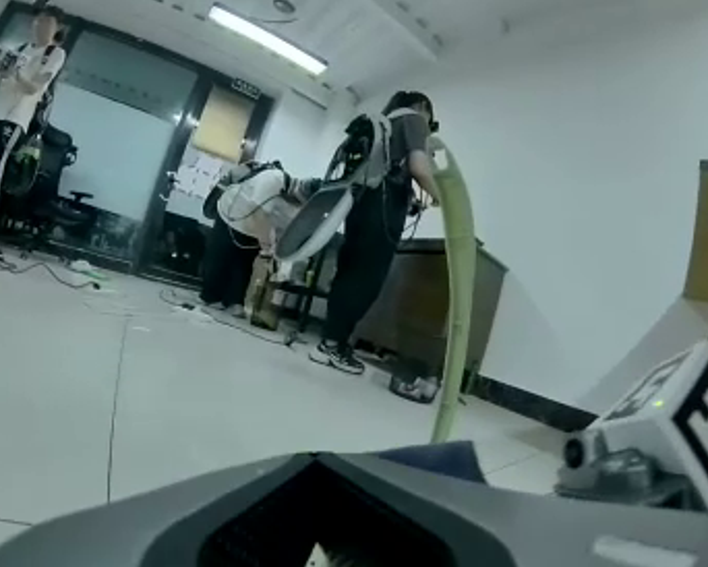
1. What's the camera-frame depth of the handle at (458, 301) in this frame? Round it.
That's 25 centimetres.
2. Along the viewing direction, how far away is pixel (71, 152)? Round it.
Roughly 209 centimetres from the viewpoint.
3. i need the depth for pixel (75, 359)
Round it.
Its depth is about 49 centimetres.
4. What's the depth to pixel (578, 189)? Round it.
Approximately 154 centimetres.
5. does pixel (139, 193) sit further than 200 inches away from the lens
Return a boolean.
False
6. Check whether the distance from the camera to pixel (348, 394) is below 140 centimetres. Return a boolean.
True
